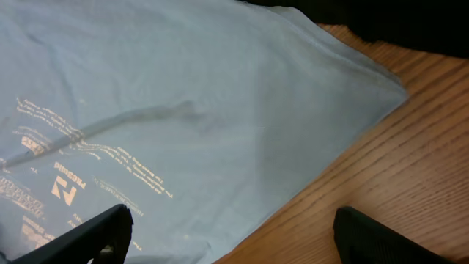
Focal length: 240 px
The remaining forward travel before the fingers are even with the grey-beige garment seen at x=186, y=105 is 171 mm.
To face the black garment seen at x=419, y=25 head-on, the hand should translate 135 mm right and 70 mm up.
The forward distance from the fingertips along the approach axis to the black garment seen at x=419, y=25 is 116 mm.
The TCP must translate sideways to align with the grey-beige garment seen at x=186, y=105, by 50 mm left.
